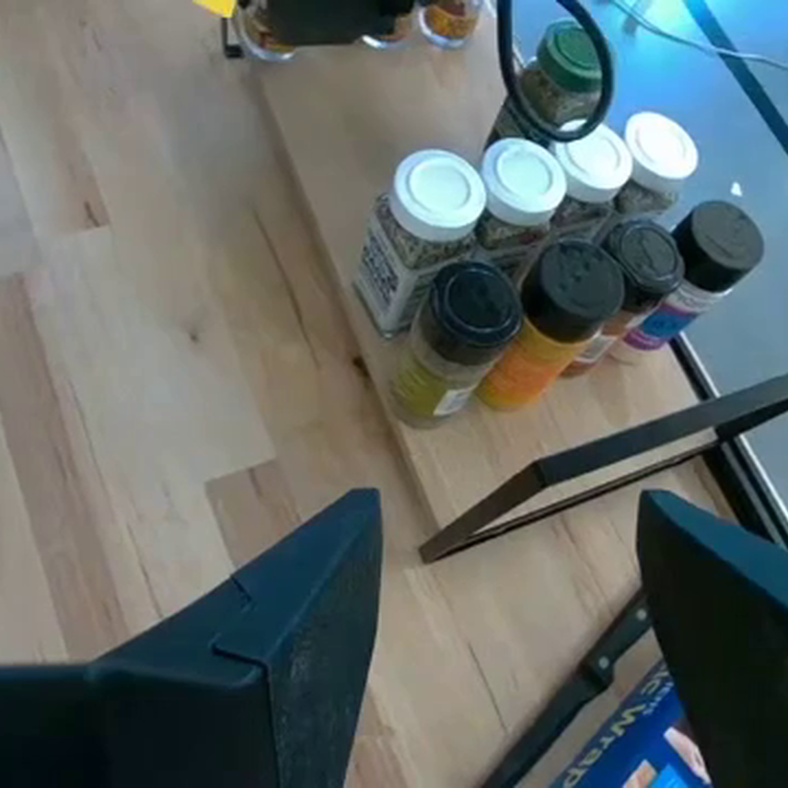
80 mm of clearance, enough for the green-lidded cylindrical spice jar at 469,316? Return a boolean.
true

What's the distance between the green-lidded cylindrical spice jar at 469,316 and the taller green-lidded jar at 561,77 in millimetres?
176

